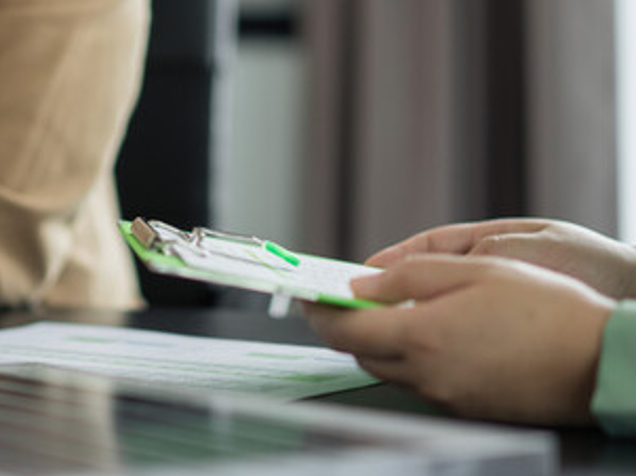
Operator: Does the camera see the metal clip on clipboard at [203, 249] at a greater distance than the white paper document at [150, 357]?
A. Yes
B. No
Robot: B
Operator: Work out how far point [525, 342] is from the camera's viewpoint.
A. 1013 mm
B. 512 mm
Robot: A
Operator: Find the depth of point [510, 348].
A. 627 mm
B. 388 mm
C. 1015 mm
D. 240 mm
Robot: C
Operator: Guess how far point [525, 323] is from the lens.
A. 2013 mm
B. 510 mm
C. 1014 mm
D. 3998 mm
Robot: C
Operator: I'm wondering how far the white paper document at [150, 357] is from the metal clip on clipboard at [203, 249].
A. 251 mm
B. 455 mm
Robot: A
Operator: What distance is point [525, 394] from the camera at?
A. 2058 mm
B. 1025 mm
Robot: B
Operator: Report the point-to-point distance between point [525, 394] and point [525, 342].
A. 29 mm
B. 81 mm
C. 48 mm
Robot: A
